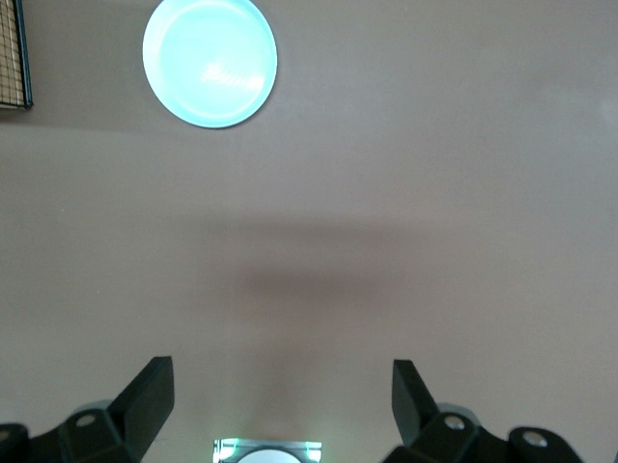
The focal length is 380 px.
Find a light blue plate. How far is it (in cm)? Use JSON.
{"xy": [210, 62], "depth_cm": 53.2}
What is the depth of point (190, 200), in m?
0.578
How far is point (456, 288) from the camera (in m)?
0.628
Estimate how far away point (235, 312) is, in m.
0.622
